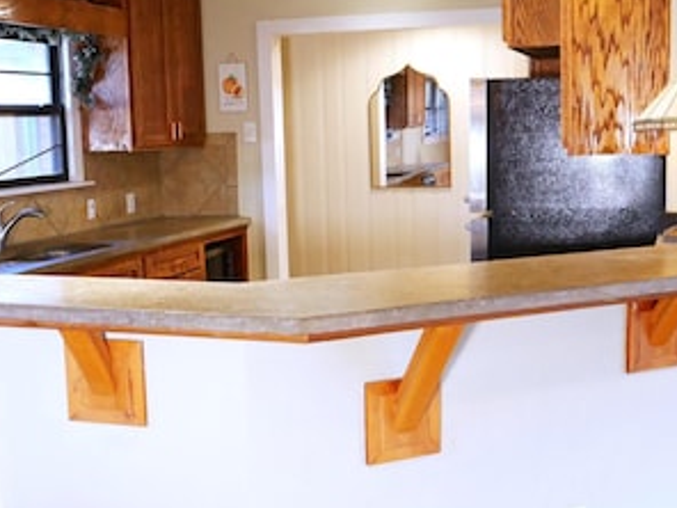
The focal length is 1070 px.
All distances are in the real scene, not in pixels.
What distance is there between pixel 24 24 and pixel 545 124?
225 cm

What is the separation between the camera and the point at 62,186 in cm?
527

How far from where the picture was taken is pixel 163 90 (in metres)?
5.56

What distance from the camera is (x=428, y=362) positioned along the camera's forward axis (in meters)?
2.28

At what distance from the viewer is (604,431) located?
8.88ft

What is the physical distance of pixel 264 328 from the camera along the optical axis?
6.39 ft

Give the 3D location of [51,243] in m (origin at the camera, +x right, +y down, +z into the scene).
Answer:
(-1.34, -0.05, 4.98)

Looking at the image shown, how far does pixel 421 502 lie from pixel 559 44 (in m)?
1.62

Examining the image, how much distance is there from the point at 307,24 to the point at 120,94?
113 centimetres

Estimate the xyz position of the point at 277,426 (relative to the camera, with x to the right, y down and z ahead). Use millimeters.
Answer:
(-130, 369, 2273)

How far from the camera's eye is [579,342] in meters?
2.64

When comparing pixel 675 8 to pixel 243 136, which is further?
pixel 243 136

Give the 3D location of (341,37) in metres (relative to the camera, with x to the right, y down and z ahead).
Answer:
(0.02, -1.47, 7.31)

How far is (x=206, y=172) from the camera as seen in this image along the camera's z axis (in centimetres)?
605

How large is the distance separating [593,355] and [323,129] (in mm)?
4953

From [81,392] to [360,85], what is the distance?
17.1 feet

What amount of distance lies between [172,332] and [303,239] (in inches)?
219

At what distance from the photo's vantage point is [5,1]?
4.34 meters

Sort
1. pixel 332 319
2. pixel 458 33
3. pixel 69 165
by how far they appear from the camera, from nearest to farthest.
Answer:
pixel 332 319
pixel 69 165
pixel 458 33

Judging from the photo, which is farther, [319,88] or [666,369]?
[319,88]

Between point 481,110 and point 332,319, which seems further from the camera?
point 481,110

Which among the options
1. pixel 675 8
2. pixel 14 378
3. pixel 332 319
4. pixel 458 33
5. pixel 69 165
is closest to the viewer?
pixel 332 319

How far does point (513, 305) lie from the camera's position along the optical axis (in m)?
2.16
